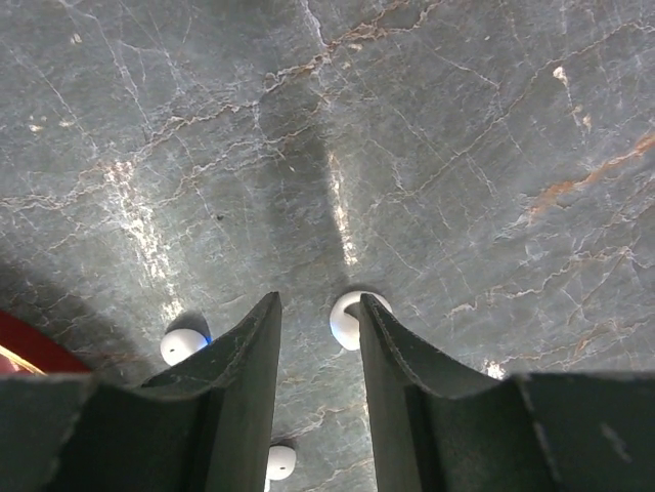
In the real scene, the point at <314, 119> and the point at <287, 255> are separated by six centimetres, point to point.
In the real scene, the point at <177, 254> and the point at <395, 24> are separated by twelve centimetres, point to point.
In the real scene, the point at <402, 296> and the point at <449, 344> are separated by four centimetres, point to point.
Looking through the camera, the point at <287, 255> is about seventeen centimetres away.
